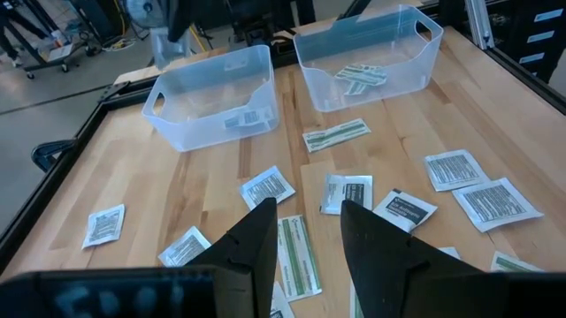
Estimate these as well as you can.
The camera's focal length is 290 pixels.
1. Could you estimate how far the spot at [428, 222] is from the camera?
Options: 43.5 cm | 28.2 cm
28.2 cm
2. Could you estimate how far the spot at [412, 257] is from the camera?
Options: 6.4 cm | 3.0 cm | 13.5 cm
6.4 cm
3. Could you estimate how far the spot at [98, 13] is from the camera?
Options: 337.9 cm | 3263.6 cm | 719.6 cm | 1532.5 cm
337.9 cm
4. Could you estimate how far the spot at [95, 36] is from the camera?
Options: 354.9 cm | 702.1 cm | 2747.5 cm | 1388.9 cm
354.9 cm
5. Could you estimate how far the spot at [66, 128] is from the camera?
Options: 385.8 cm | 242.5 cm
242.5 cm
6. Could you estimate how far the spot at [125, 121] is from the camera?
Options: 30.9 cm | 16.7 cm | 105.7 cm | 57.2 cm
57.2 cm
